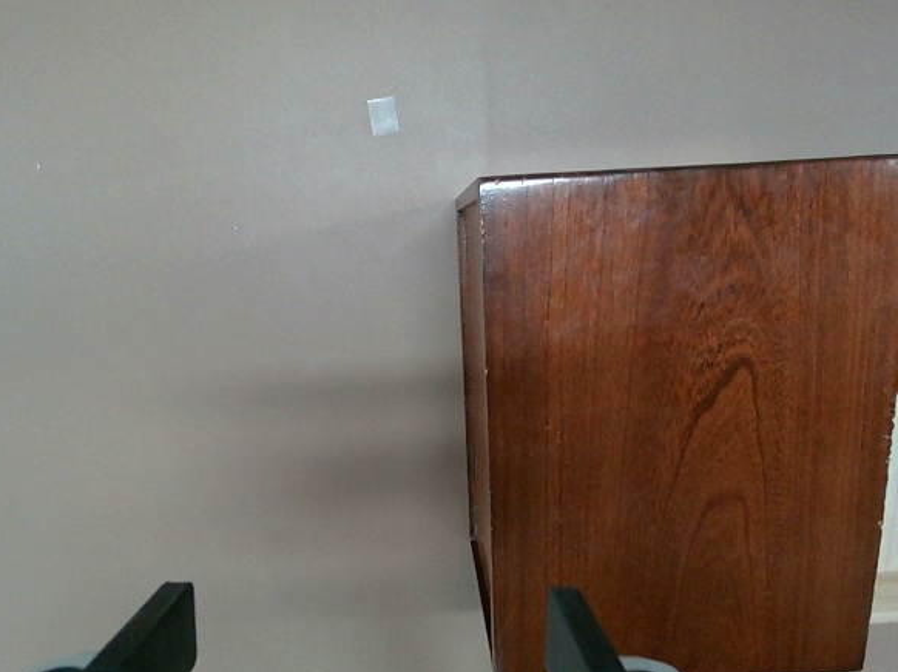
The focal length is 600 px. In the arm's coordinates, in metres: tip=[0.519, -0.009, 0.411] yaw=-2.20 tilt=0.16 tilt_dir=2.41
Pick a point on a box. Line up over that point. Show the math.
Box: pixel (682, 415)
Going straight down, the gripper lands at: (404, 333)
Error right in the image ≈ 0.176 m
Error up in the image ≈ -0.017 m
Image right, in the arm's axes = (cos(yaw), sin(yaw)) = (cos(-2.20), sin(-2.20)) = (-0.589, -0.808)
Image up, in the arm's axes = (-sin(yaw), cos(yaw)) = (0.808, -0.589)
Move = error right * image right + error up * image up = 0.176 * (-0.589, -0.808) + (-0.017) * (0.808, -0.589) = (-0.117, -0.132) m
New position = tip + move = (0.519, -0.009) + (-0.117, -0.132) = (0.402, -0.141) m
Distance to move = sqrt((-0.117)^2 + (-0.132)^2) = 0.176 m
Lined up to begin with (within 0.02 m)? 0.176 >= 0.02, so no
